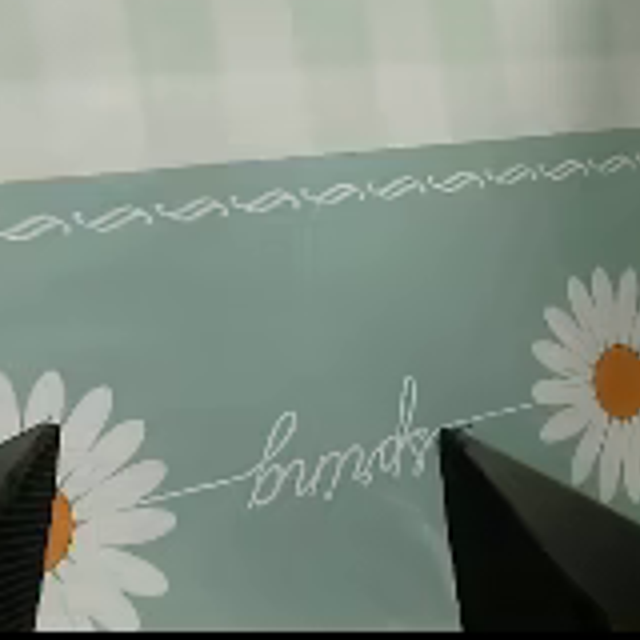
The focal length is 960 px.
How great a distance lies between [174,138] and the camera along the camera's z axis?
0.40 meters

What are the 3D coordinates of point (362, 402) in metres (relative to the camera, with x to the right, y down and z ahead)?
(0.018, 0.036, 0.428)

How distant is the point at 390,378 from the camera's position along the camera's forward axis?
436mm

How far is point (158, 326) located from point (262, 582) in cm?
11.4

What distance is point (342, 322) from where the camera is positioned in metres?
0.43

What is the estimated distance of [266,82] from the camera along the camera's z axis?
41.9 centimetres

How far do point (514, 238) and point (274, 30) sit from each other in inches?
6.09

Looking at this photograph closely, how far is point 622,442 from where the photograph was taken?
499mm

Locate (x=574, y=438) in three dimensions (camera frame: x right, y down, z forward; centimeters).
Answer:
(12.5, 5.8, 48.4)

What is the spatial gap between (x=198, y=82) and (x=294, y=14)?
0.06 metres

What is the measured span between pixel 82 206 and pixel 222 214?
6.0 centimetres

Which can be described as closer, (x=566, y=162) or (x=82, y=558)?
(x=82, y=558)

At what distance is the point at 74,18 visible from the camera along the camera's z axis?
0.38m

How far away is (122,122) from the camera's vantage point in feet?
1.27

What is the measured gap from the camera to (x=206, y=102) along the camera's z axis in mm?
405

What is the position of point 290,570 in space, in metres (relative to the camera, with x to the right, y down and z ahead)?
(-0.013, 0.105, 0.404)

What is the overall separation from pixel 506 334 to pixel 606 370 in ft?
0.21

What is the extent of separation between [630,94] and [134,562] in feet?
1.17

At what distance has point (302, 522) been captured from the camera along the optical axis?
40.9 centimetres
